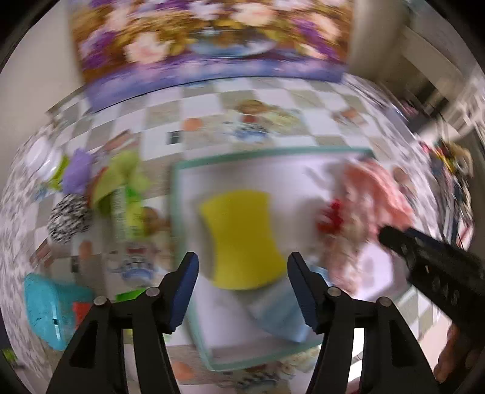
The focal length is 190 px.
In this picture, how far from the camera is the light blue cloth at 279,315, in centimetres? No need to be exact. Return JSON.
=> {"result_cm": 17}
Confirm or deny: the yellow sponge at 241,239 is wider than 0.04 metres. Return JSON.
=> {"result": true}
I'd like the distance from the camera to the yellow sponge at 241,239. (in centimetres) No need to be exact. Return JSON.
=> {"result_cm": 18}
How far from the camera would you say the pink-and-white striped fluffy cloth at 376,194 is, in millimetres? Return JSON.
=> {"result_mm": 190}
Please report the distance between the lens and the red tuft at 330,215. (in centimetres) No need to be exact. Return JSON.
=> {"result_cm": 20}
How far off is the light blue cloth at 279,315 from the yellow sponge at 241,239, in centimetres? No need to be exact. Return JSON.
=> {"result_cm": 9}
